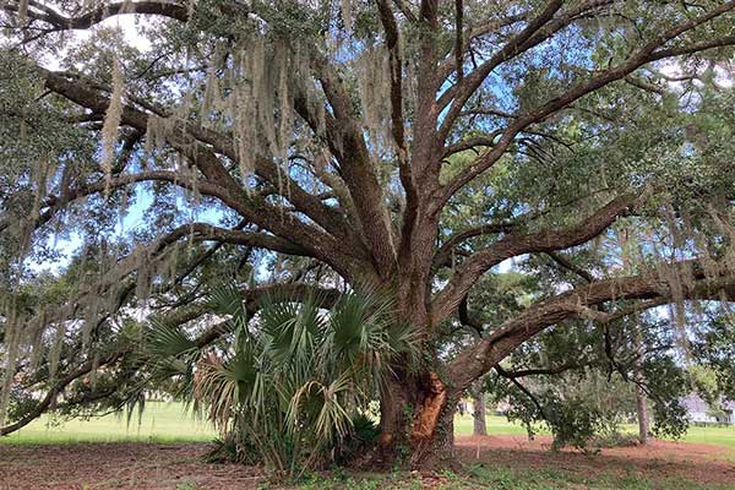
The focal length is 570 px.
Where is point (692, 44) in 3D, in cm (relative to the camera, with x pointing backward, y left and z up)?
(-744, -428, 264)

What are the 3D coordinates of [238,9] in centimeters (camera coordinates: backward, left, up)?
(-629, 144, 263)

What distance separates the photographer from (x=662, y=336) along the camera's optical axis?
38.4 ft

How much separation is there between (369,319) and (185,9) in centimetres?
427

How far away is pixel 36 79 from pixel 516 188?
690cm

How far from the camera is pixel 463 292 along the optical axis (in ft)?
27.1

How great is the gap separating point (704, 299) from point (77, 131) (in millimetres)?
8202

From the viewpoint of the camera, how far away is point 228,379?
6113 mm

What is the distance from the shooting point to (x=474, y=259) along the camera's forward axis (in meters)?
8.38

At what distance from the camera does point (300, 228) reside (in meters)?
8.19

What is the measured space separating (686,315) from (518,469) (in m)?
3.71

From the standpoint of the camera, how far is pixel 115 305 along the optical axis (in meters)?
8.42

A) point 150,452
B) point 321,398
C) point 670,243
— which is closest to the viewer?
point 321,398

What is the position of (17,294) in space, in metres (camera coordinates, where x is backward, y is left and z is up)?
(-8.20, 5.08, -0.72)

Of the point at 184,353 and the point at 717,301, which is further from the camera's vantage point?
the point at 717,301

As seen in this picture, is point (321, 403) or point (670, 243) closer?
point (321, 403)

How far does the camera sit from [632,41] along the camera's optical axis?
26.7 feet

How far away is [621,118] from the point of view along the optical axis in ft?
29.9

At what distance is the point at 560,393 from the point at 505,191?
859 centimetres

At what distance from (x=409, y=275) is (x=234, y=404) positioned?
9.75ft

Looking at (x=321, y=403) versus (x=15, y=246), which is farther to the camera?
(x=15, y=246)

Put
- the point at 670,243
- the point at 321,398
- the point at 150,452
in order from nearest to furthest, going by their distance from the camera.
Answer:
the point at 321,398, the point at 670,243, the point at 150,452

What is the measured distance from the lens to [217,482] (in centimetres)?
645
